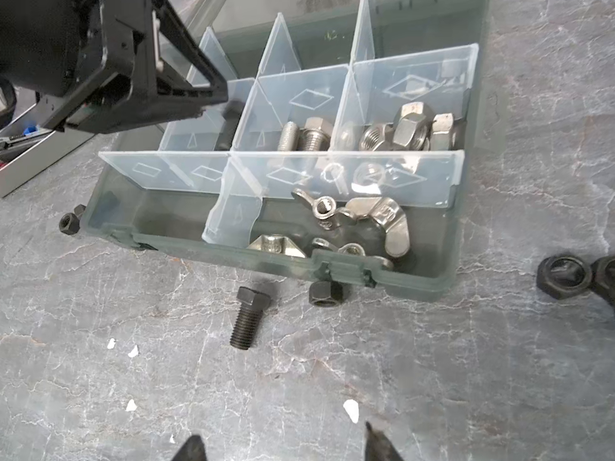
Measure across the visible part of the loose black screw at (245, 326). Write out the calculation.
Real size ≈ 4.1 cm
Edge pixels: (238, 348), (257, 290)
Apparent size = sqrt((257 - 238)^2 + (348 - 290)^2) = 61 px
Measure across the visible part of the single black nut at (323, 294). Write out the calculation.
Real size ≈ 2.2 cm
Edge pixels: (308, 294), (343, 294)
Apparent size = 343 - 308 = 35 px
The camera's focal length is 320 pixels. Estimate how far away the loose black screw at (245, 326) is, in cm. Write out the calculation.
Depth = focal length * real size / apparent size = 320 * 4.1 / 61 = 21.5 cm
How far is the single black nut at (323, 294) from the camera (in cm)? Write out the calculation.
Depth = focal length * real size / apparent size = 320 * 2.2 / 35 = 20.1 cm
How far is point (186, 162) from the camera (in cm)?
25.1
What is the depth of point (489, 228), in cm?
19.9
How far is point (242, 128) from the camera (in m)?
0.232
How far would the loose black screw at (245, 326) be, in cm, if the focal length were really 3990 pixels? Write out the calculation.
Depth = focal length * real size / apparent size = 3990 * 4.1 / 61 = 268.2 cm
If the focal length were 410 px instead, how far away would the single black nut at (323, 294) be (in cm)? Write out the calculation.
Depth = focal length * real size / apparent size = 410 * 2.2 / 35 = 25.8 cm
